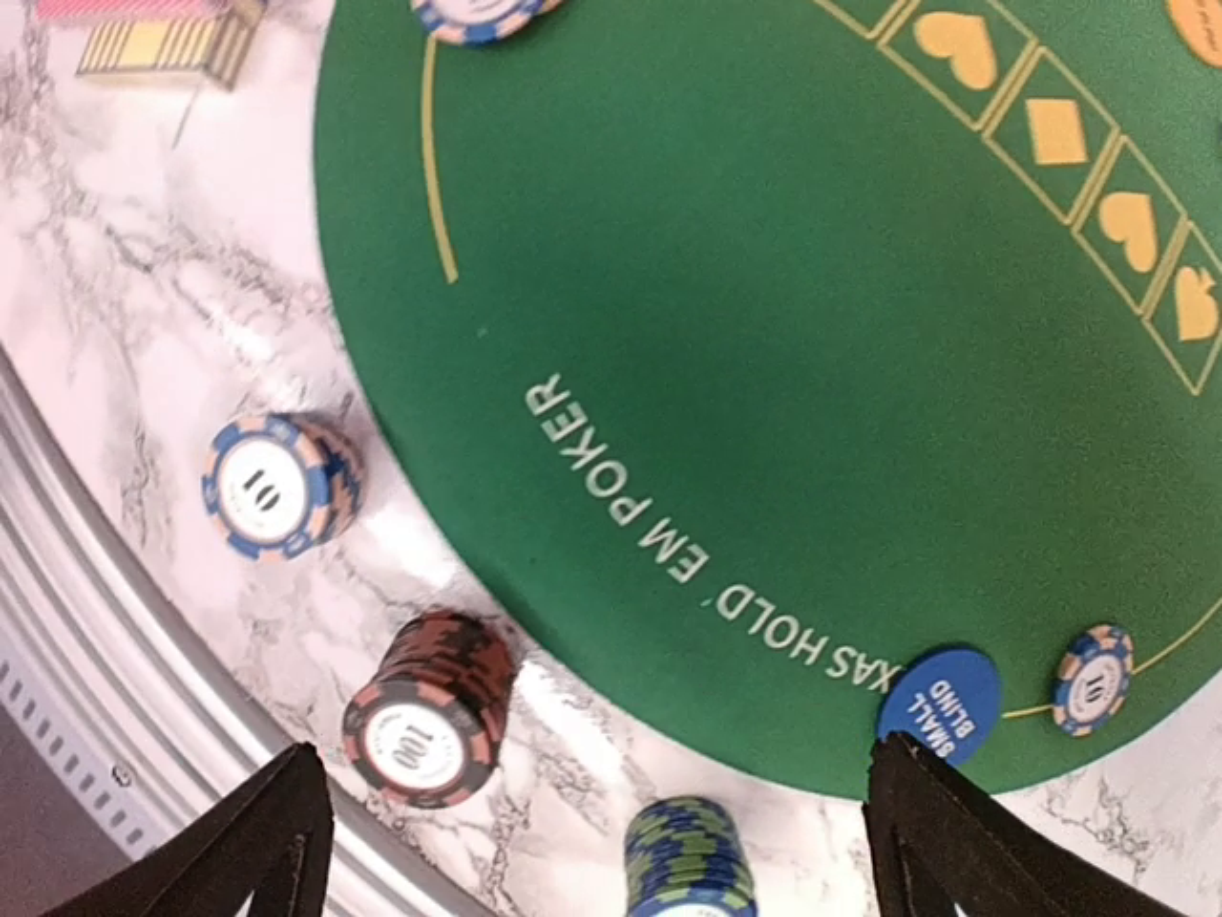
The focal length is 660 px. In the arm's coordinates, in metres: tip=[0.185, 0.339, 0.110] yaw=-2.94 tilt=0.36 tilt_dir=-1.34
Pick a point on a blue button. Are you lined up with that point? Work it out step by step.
Blue button: pixel (938, 696)
Spot straight below the gripper: (602, 602)
Offset right in the image ≈ 0.112 m
Offset up in the image ≈ -0.038 m
Image right, in the arm's axes = (cos(yaw), sin(yaw)) = (cos(-2.94), sin(-2.94)) = (-0.980, -0.200)
Image up, in the arm's axes = (-sin(yaw), cos(yaw)) = (0.200, -0.980)
Move = offset right * image right + offset up * image up = 0.112 * (-0.980, -0.200) + (-0.038) * (0.200, -0.980) = (-0.117, 0.015) m
New position = tip + move = (0.185, 0.339) + (-0.117, 0.015) = (0.068, 0.354) m
Length of the move = sqrt((-0.117)^2 + 0.015^2) = 0.118 m
Lined up (within 0.02 m)? 0.118 >= 0.02, so no
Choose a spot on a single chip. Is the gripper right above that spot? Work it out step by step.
Single chip: pixel (1093, 679)
Spot straight below the gripper: (602, 602)
Offset right in the image ≈ 0.181 m
Offset up in the image ≈ -0.041 m
Image right, in the arm's axes = (cos(yaw), sin(yaw)) = (cos(-2.94), sin(-2.94)) = (-0.980, -0.200)
Image up, in the arm's axes = (-sin(yaw), cos(yaw)) = (0.200, -0.980)
Move = offset right * image right + offset up * image up = 0.181 * (-0.980, -0.200) + (-0.041) * (0.200, -0.980) = (-0.186, 0.004) m
New position = tip + move = (0.185, 0.339) + (-0.186, 0.004) = (-0.001, 0.343) m
Length of the move = sqrt((-0.186)^2 + 0.004^2) = 0.186 m
Lined up (within 0.02 m)? 0.186 >= 0.02, so no
